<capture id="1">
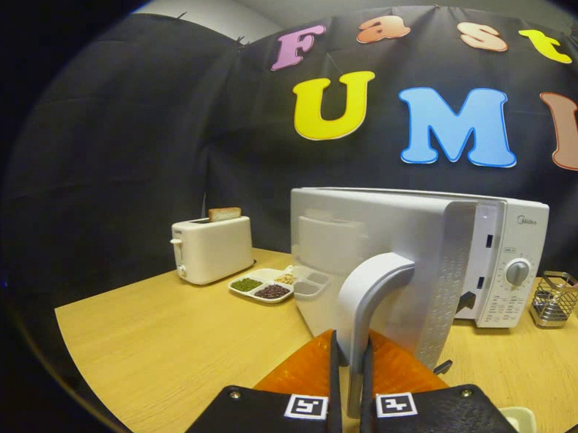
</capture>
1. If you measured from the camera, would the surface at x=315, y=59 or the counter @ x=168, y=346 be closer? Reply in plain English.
That's the counter @ x=168, y=346.
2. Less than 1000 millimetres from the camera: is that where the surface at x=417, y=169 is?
Yes.
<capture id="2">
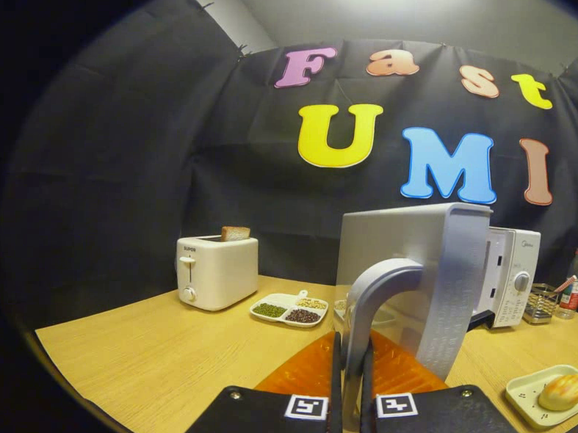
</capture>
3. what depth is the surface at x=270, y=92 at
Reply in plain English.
929 millimetres.
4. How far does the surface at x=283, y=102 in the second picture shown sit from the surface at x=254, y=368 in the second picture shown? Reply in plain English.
roughly 997 millimetres
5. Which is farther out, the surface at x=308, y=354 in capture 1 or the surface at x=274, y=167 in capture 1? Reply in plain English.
The surface at x=274, y=167 in capture 1 is further away.
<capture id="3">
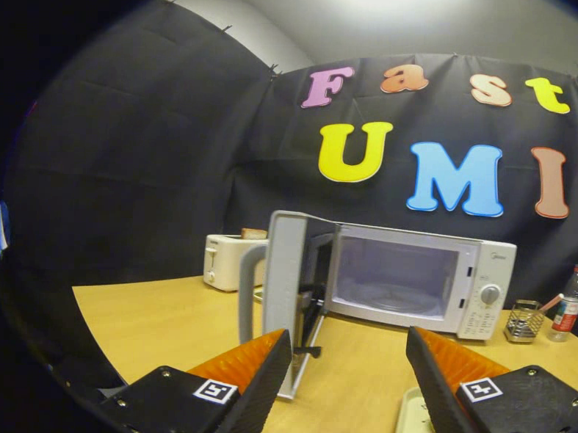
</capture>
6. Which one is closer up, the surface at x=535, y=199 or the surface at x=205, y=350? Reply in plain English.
Looks like the surface at x=205, y=350.
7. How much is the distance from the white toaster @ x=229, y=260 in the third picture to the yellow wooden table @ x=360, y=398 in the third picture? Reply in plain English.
About 495 millimetres, straight-line.
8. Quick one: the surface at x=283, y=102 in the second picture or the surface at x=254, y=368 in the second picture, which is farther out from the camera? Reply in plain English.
The more distant is the surface at x=283, y=102 in the second picture.
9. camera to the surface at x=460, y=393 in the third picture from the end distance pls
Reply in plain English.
I'd estimate 44 millimetres.
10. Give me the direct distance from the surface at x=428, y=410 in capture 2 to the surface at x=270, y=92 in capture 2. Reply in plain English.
I'd say 1136 millimetres.
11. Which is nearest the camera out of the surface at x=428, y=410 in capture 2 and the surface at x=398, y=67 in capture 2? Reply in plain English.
The surface at x=428, y=410 in capture 2 is the nearer one.
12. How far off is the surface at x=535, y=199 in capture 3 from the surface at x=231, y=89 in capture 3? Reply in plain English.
I'd say 1418 millimetres.
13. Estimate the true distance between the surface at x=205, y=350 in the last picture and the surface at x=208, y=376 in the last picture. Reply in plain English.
Close to 296 millimetres.
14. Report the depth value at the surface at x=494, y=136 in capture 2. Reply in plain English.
Its depth is about 583 millimetres.
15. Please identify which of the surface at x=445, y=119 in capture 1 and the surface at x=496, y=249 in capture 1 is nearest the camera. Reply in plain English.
The closer one is the surface at x=496, y=249 in capture 1.
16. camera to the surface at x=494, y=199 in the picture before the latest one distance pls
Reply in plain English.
Estimated at 571 millimetres.
